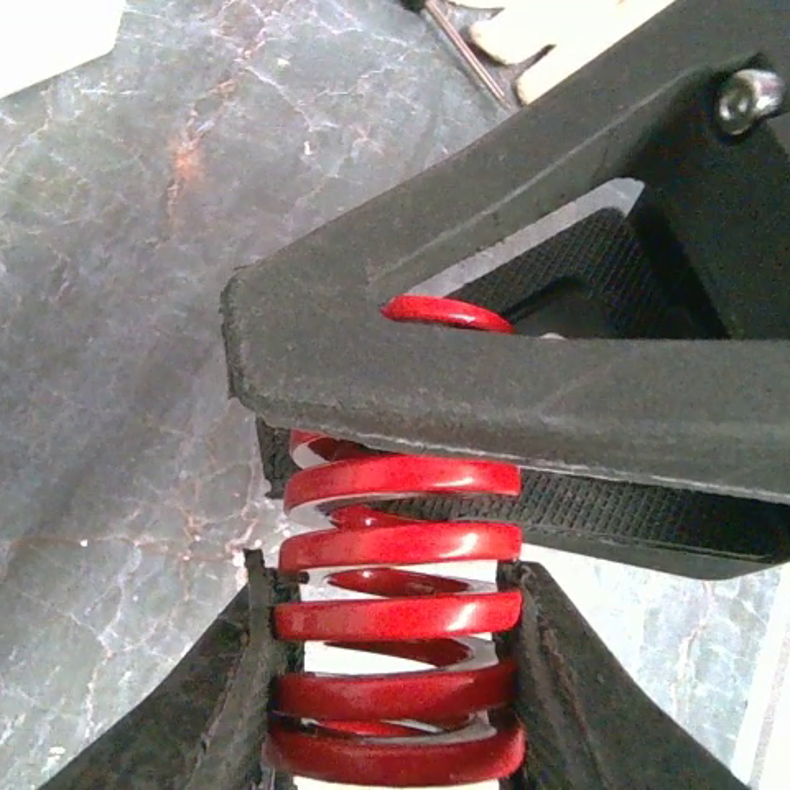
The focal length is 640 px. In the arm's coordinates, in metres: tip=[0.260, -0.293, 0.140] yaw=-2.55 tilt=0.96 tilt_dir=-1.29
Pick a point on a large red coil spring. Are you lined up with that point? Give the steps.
Large red coil spring: pixel (397, 552)
Where the gripper would land, going straight down: (411, 627)
Error right in the picture ~ -0.011 m
Error up in the picture ~ 0.006 m
Picture right, in the arm's axes = (cos(yaw), sin(yaw)) = (cos(-2.55), sin(-2.55)) = (-0.830, -0.558)
Picture up, in the arm's axes = (-sin(yaw), cos(yaw)) = (0.558, -0.830)
Move = error right * picture right + error up * picture up = -0.011 * (-0.830, -0.558) + 0.006 * (0.558, -0.830) = (0.012, 0.001) m
Goal = tip + move = (0.260, -0.293) + (0.012, 0.001) = (0.272, -0.292) m
Distance to move = sqrt(0.012**2 + 0.001**2) = 0.012 m
Lined up (within 0.02 m)? 0.012 < 0.02, so yes
